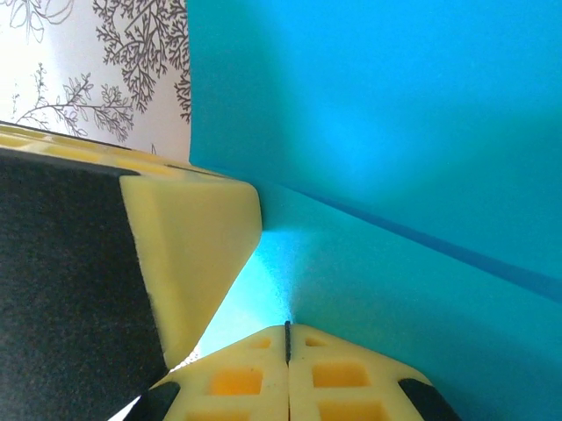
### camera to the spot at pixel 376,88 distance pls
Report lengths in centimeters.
Approximately 6.1 cm

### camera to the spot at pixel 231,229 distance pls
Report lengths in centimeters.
Approximately 7.1 cm

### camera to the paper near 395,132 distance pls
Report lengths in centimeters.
Approximately 6.1 cm

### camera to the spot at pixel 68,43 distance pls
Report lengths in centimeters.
Approximately 11.5 cm

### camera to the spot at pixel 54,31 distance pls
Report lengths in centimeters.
Approximately 11.8 cm

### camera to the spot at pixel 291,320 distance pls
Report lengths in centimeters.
Approximately 8.9 cm

